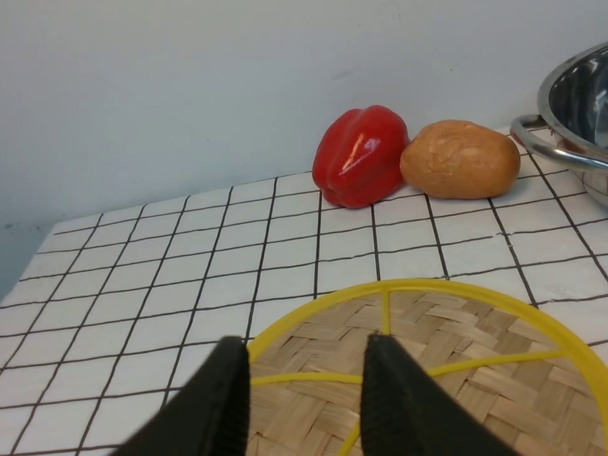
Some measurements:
I'd like the distance from the camera to pixel (607, 381). Measure in cm. Number only.
28.3
Estimate the distance between the camera and pixel (528, 155). Measure in cm. Number only.
51.5
So how far is pixel (425, 48) from pixel (607, 381) (cm)? Number only.
34.2
the depth at pixel (71, 76) (cm)? Number only.
53.6
Is it the case that pixel (58, 406) lies farther from the camera than pixel (425, 48)?
nope
